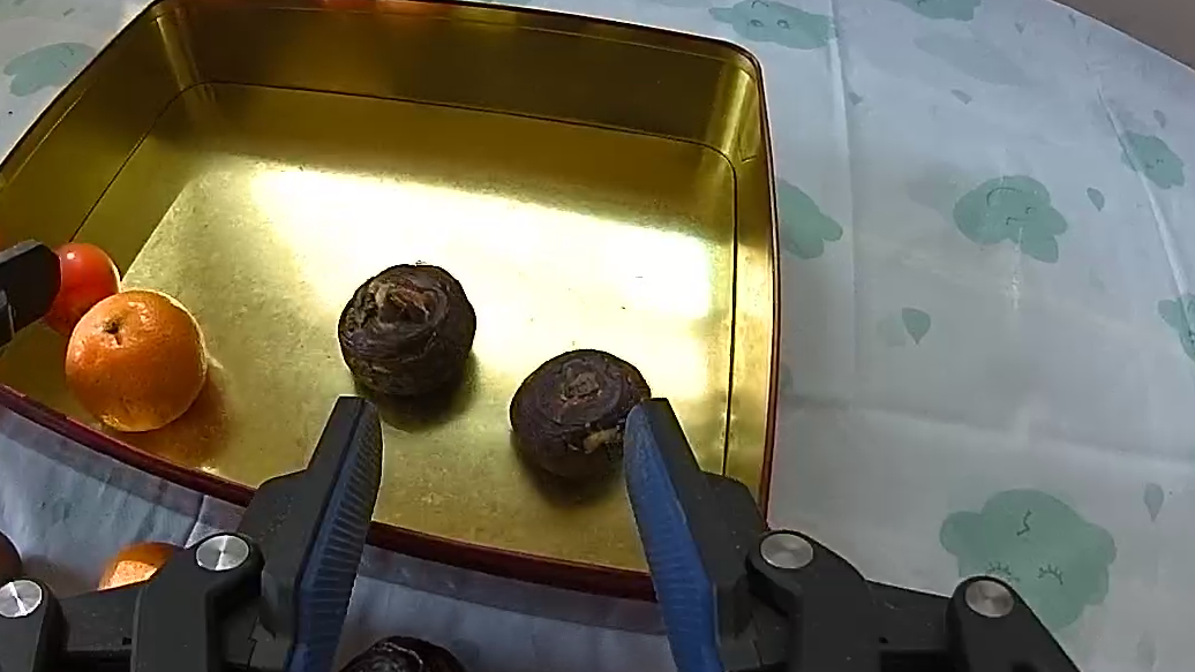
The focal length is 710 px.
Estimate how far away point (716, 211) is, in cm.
24.4
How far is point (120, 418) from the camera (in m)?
0.173
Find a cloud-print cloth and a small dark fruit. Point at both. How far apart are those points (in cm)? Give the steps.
Cloud-print cloth: at (1084, 349), depth ≈ 19.8 cm
Small dark fruit: at (572, 407), depth ≈ 17.1 cm
Difference across the image ≈ 20.1 cm
Depth difference = 19.8 − 17.1 = 2.7 cm
Distance = √(difference across the image² + depth difference²) = √(20.1² + 2.7²) = 20.3 cm
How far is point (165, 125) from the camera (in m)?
0.280
